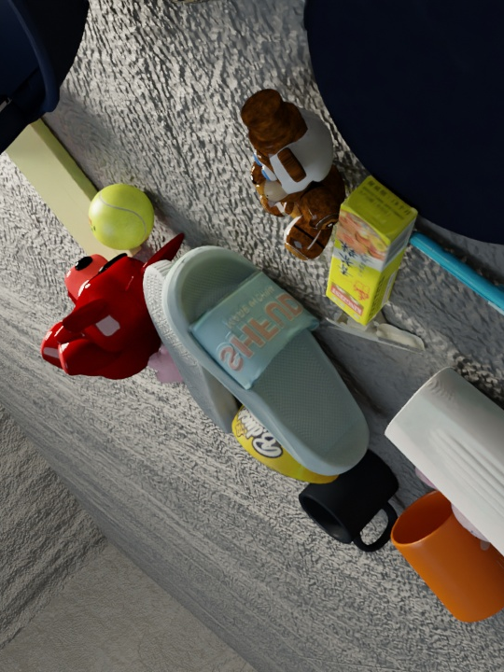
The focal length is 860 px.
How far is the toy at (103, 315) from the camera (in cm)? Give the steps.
Opposite edges: (120, 254), (120, 379)
Actual size parallel to the image plane ≈ 13.4 cm
Size in pixels = 379 - 254 = 125 px
Depth = focal length * actual size / size in pixels = 860 * 13.4 / 125 = 92.2 cm
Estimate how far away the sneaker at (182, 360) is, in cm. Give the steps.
Opposite edges: (150, 264), (229, 433)
Actual size parallel to the image plane ≈ 18.6 cm
Size in pixels = sqrt((229 - 150)^2 + (433 - 264)^2) = 187 px
Depth = focal length * actual size / size in pixels = 860 * 18.6 / 187 = 85.5 cm
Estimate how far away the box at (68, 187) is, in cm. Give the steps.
Opposite edges: (20, 133), (116, 253)
Actual size parallel to the image plane ≈ 17.7 cm
Size in pixels = sqrt((116 - 20)^2 + (253 - 133)^2) = 154 px
Depth = focal length * actual size / size in pixels = 860 * 17.7 / 154 = 98.8 cm
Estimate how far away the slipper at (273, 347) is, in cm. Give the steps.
Opposite edges: (167, 268), (367, 451)
Actual size parallel to the image plane ≈ 23.9 cm
Size in pixels = sqrt((367 - 167)^2 + (451 - 268)^2) = 271 px
Depth = focal length * actual size / size in pixels = 860 * 23.9 / 271 = 75.8 cm
